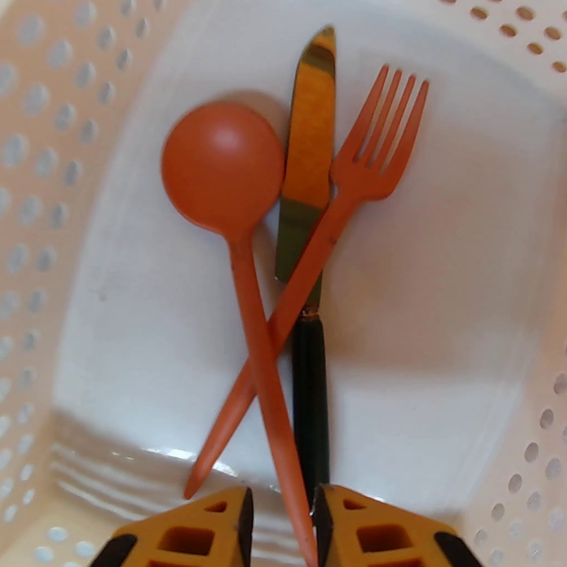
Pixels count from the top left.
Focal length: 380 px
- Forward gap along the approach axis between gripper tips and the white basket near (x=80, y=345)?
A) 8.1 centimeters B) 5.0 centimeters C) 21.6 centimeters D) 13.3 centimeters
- B) 5.0 centimeters
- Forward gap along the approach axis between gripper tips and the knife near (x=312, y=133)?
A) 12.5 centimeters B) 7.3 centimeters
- B) 7.3 centimeters
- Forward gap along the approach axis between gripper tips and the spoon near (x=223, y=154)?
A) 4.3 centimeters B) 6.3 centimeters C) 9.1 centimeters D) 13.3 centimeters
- B) 6.3 centimeters
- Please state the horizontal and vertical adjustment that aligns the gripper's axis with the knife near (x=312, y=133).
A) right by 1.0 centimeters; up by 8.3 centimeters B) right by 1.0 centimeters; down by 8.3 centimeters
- A) right by 1.0 centimeters; up by 8.3 centimeters
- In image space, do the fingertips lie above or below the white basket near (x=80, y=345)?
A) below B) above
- A) below
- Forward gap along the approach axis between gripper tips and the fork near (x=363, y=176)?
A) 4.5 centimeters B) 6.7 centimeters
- B) 6.7 centimeters
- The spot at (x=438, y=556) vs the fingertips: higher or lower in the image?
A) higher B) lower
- B) lower
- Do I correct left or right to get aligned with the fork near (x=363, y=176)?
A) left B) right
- B) right
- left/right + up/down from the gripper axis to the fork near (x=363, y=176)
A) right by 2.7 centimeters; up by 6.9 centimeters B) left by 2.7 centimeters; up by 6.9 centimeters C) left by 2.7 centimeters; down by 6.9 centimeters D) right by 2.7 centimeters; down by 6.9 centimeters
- A) right by 2.7 centimeters; up by 6.9 centimeters
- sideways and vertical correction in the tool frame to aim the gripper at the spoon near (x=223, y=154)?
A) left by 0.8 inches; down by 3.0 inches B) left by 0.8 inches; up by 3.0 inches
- B) left by 0.8 inches; up by 3.0 inches
